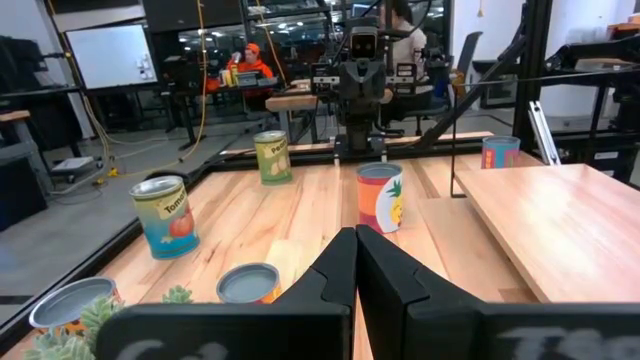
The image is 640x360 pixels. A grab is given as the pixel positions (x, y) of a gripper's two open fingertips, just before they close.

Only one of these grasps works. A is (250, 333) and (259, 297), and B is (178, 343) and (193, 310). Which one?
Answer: B

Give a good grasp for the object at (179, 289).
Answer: [[177, 346], [197, 308]]

